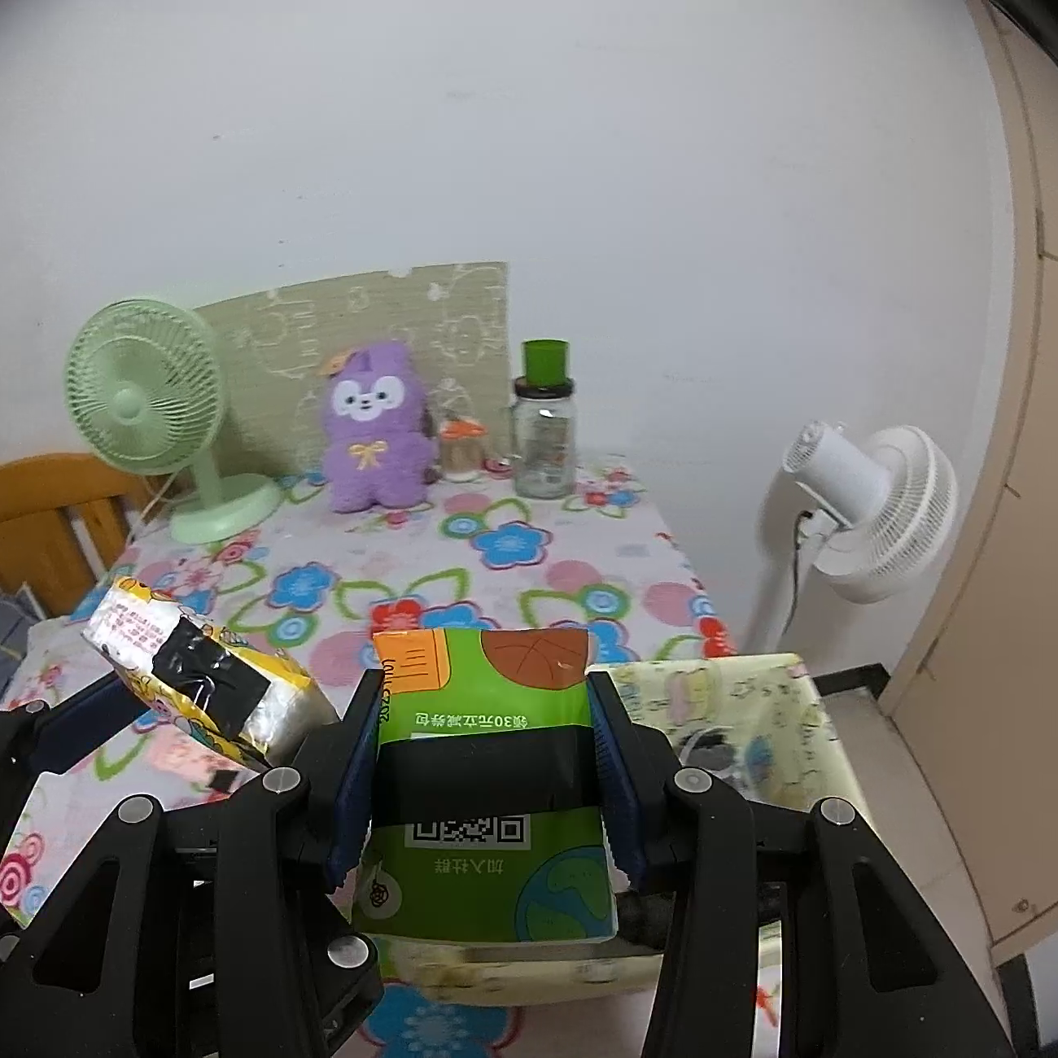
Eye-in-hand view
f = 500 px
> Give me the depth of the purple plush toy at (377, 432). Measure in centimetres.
The purple plush toy at (377, 432) sits about 57.5 cm away.
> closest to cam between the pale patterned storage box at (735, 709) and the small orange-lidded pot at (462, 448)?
The pale patterned storage box is closer.
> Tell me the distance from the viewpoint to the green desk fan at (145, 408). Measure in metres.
Roughly 0.427 m from the viewpoint.
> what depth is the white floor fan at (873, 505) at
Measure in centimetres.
I'd estimate 54.9 cm.
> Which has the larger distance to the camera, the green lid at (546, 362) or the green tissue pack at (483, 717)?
The green lid lies farther out.
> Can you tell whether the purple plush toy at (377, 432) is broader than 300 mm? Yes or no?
No.
